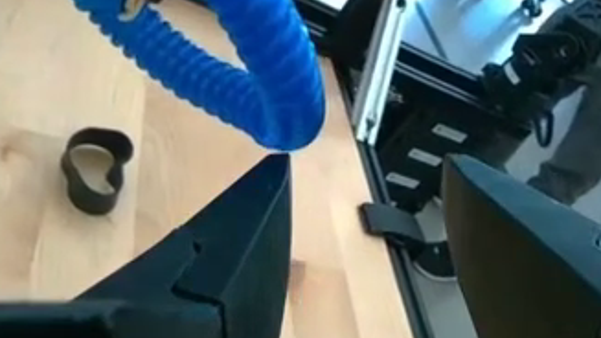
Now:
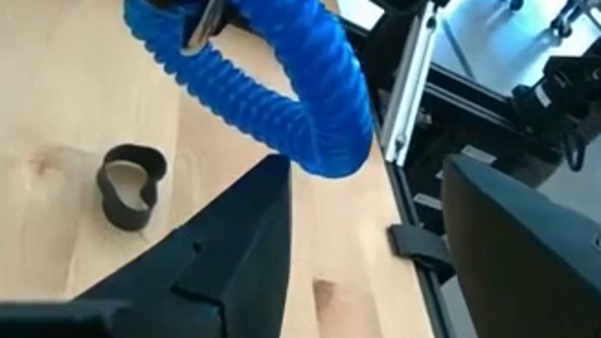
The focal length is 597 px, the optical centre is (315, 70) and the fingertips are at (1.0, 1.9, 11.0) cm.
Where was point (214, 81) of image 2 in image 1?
[163, 53]
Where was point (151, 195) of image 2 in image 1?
[117, 178]
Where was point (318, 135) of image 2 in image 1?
[271, 107]
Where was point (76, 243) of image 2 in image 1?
[40, 229]
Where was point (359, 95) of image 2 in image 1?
[309, 62]
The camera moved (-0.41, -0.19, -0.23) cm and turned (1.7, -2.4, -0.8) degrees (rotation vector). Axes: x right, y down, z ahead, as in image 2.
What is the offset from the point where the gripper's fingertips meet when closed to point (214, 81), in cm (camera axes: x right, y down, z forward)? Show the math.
Match in image 1: (163, 53)
Lens distortion: small
Corrected for the turn = (163, 53) rotated by (-1.7, 2.4, 0.8) degrees = (190, 69)
Parallax in x = 190 − 214 = -24 px
Pixels from centre = 190 − 315 = -125 px
Depth = (focal length × move right − pixels from centre × move ahead) ÷ parallax = (597 × (-0.41) − (-125) × (-0.23)) ÷ (-24) = (-244.77 − 28.75) ÷ (-24) = -273.52 ÷ (-24) = 11.4 cm
Right of the camera = (x − centre x) × depth ÷ focal length = (214 − 315) × 11.4 ÷ 597 = -1.9 cm
Down from the camera = (y − centre y) × depth ÷ focal length = (81 − 70) × 11.4 ÷ 597 = 0.2 cm
Offset = (right, down, depth) − fingertips = (-1.9, 0.2, 11.4) − (1.0, 1.9, 11.0) = (-2.9, -1.7, 0.4) cm
Would the fingertips close on that exact spot? maybe
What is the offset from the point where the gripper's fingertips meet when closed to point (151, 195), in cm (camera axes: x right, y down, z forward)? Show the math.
Match in image 1: (117, 178)
Lens distortion: small
Corrected for the turn = (117, 178) rotated by (-1.7, 2.4, 0.8) degrees = (142, 192)
Parallax in x = 142 − 151 = -9 px, too small to triangulate
Depth ≈ 32.5 cm
Right of the camera = (x − centre x) × depth ÷ focal length = (151 − 315) × 32.5 ÷ 597 = -8.9 cm
Down from the camera = (y − centre y) × depth ÷ focal length = (195 − 70) × 32.5 ÷ 597 = 6.8 cm
Offset = (right, down, depth) − fingertips = (-8.9, 6.8, 32.5) − (1.0, 1.9, 11.0) = (-9.9, 4.9, 21.5) cm
Would the fingertips close on that exact spot? no
